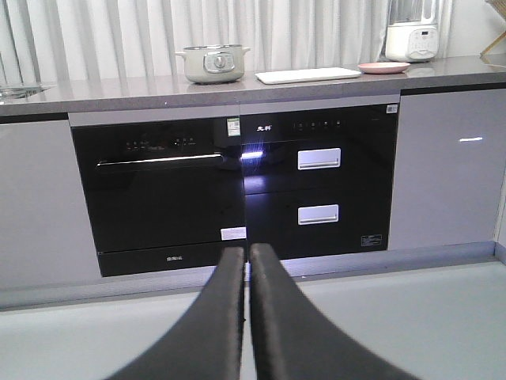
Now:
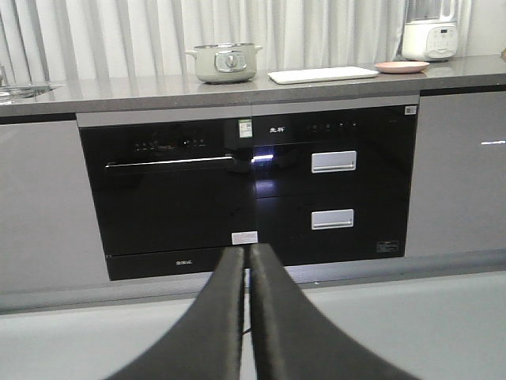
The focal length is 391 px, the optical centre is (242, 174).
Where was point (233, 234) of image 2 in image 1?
[222, 230]
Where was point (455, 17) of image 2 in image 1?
[435, 20]
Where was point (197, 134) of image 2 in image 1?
[186, 133]
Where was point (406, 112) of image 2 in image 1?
[388, 111]
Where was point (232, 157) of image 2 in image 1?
[220, 154]
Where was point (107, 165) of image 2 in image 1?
[98, 164]
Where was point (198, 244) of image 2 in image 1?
[189, 240]
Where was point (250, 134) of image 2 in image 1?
[238, 133]
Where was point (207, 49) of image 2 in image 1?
[196, 50]
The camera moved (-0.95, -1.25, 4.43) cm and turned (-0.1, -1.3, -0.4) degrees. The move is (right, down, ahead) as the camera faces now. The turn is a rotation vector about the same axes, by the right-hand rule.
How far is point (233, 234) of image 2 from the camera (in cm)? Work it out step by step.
Same point in image 1: (222, 230)
Lens distortion: small
With the camera's turn undone = (222, 230) rotated by (0.1, 1.3, 0.4) degrees = (231, 229)
Disparity in y = 229 - 234 = -5 px, too small to triangulate
Depth by eye ≈ 149.9 cm
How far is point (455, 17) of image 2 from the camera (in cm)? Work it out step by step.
Same point in image 1: (435, 20)
Lens distortion: small
With the camera's turn undone = (435, 20) rotated by (0.1, 1.3, 0.4) degrees = (447, 19)
Disparity in x = 447 - 455 = -8 px, too small to triangulate
Depth by eye ≈ 170.8 cm
